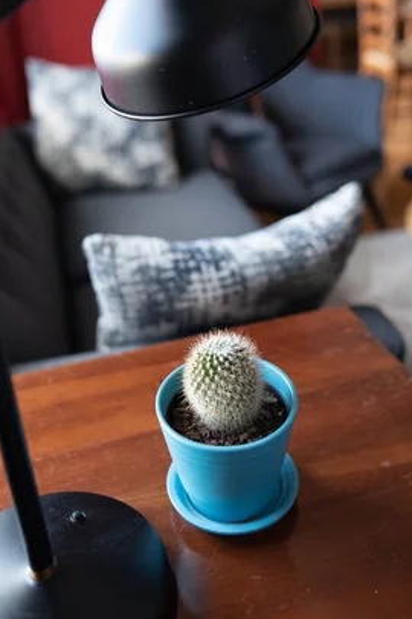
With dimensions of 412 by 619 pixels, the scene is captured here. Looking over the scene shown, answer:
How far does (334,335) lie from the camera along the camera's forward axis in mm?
1107

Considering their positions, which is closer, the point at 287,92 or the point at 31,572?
the point at 31,572

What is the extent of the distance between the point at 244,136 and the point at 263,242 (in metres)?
1.25

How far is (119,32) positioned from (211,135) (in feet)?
6.27

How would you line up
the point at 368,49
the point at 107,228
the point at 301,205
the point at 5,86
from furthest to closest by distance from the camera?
1. the point at 368,49
2. the point at 5,86
3. the point at 301,205
4. the point at 107,228

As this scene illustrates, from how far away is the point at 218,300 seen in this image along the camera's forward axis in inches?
43.3

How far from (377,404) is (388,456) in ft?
0.34

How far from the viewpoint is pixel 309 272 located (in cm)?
113

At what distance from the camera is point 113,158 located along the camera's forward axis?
217cm

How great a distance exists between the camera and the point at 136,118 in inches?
21.4

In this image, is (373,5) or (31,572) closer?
(31,572)

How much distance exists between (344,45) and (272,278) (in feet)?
14.7

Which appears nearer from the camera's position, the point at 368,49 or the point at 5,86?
the point at 5,86

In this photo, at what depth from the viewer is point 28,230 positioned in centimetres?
176

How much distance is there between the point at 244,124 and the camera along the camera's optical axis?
229 cm

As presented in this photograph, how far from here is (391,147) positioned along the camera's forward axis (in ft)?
12.2

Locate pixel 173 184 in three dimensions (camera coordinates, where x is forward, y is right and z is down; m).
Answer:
(2.26, -0.12, -0.45)

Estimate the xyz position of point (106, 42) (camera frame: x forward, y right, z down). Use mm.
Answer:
(520, -84, -225)

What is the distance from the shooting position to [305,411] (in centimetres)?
95

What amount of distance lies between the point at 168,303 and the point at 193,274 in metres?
0.06

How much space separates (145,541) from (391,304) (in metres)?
1.76

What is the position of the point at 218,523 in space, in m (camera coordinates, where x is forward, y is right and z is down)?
(0.78, 0.02, 0.25)

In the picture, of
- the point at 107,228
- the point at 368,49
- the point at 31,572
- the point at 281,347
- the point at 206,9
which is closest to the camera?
the point at 206,9
